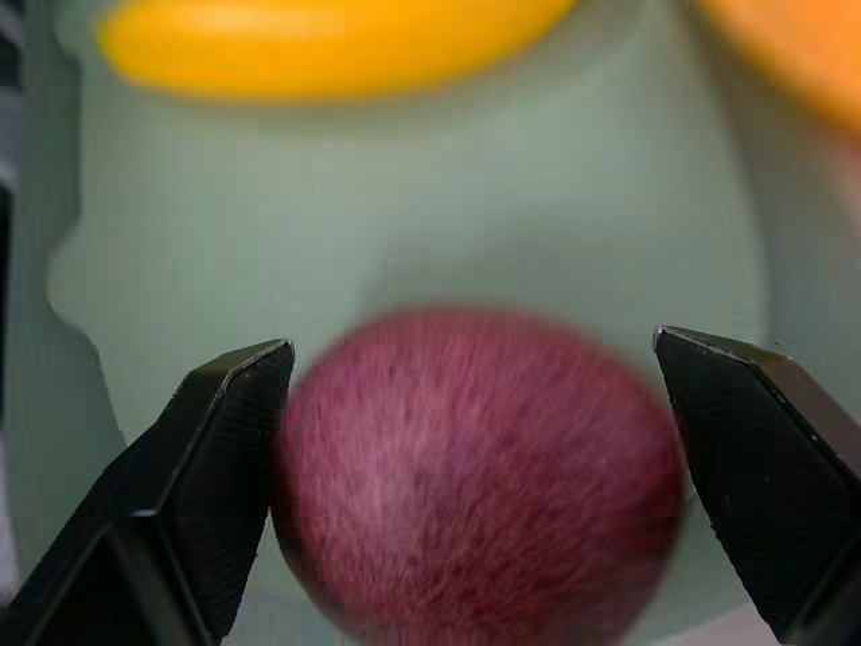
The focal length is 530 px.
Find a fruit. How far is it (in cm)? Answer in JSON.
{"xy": [478, 471], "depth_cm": 7.1}
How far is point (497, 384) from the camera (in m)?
0.075
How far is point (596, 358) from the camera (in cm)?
8.0
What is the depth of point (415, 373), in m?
0.078
